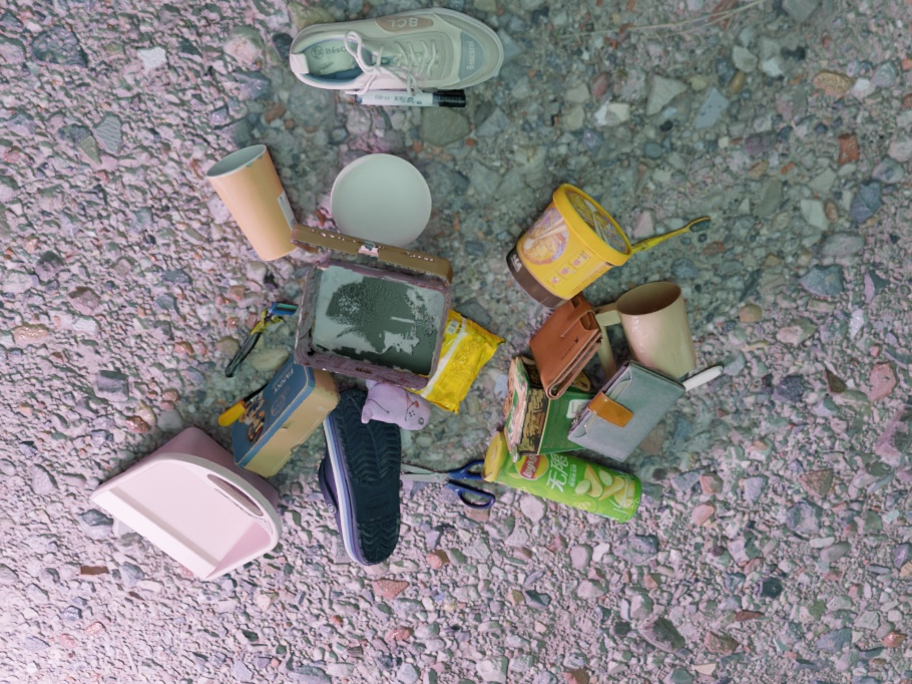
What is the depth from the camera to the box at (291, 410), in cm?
121.2
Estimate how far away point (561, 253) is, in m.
1.055
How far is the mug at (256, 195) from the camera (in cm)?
110.4
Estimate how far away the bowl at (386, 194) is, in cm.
110.2
